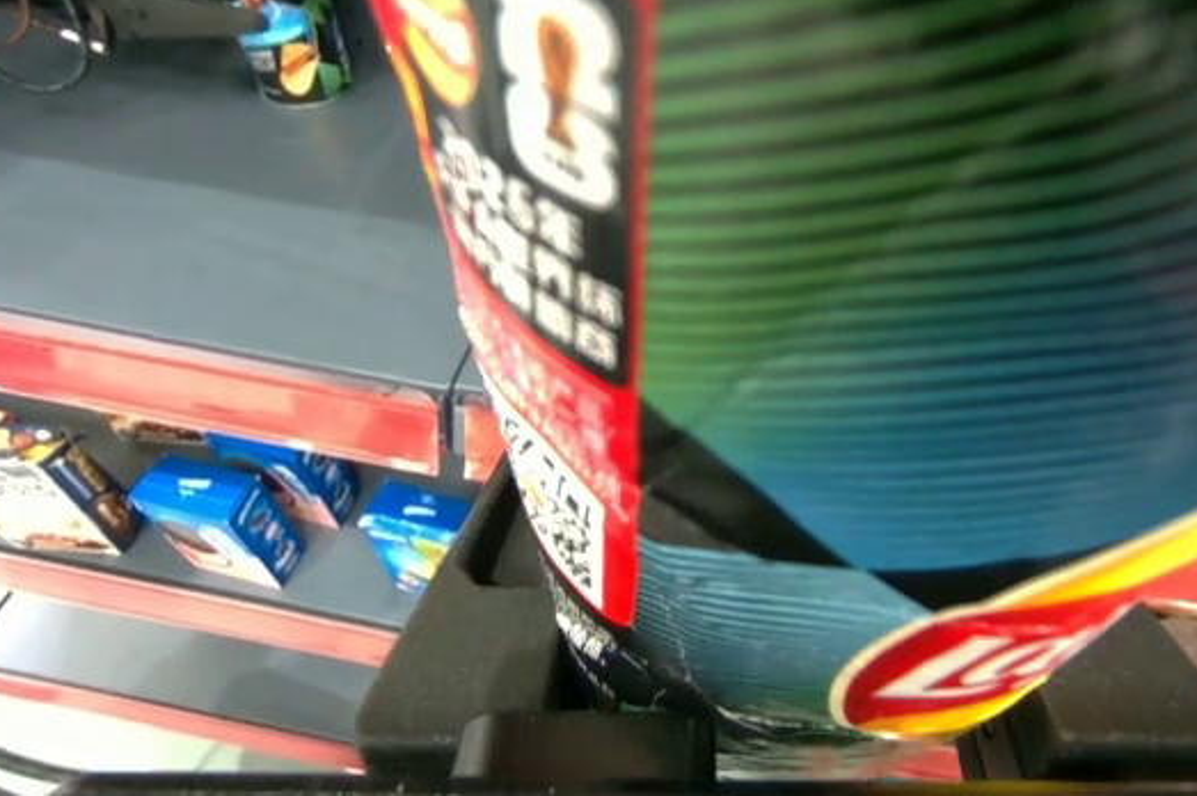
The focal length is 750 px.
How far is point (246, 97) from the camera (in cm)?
51.8
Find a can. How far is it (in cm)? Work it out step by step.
Location: (298, 49)
Endpoints: (244, 48), (335, 10)
Size in pixels = √((335 - 244)² + (48 - 10)²) = 99 px
True size ≈ 6.4 cm
Distance from the camera = focal length × true size / size in pixels = 750 × 6.4 / 99 = 48.5 cm
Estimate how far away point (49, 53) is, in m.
0.56
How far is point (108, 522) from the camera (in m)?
0.69
